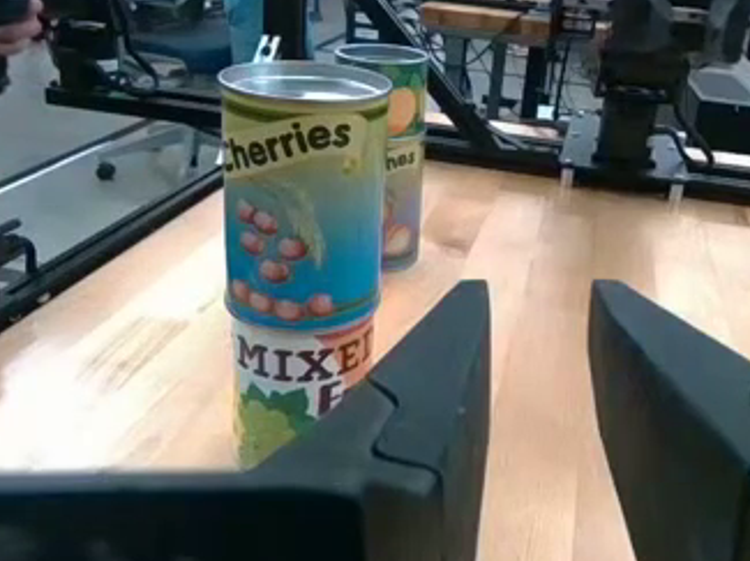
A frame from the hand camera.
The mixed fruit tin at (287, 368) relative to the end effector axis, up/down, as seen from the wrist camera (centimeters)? Down 12.1 cm.
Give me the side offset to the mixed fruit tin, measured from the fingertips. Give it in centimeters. Left 9.1 cm.
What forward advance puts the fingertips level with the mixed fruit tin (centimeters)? 17.0 cm.
